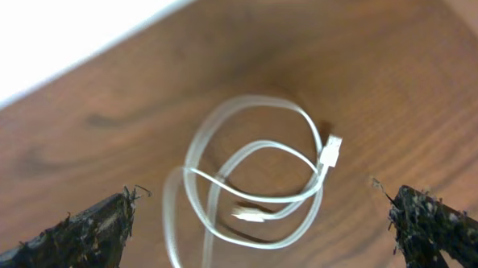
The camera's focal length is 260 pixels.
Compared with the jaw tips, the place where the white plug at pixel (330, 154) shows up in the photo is higher.
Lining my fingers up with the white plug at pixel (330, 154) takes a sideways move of 6.9 cm to the right.
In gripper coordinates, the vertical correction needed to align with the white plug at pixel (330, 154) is 5.7 cm down.
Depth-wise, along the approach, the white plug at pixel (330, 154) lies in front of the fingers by 13.5 cm.
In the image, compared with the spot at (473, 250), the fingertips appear higher.
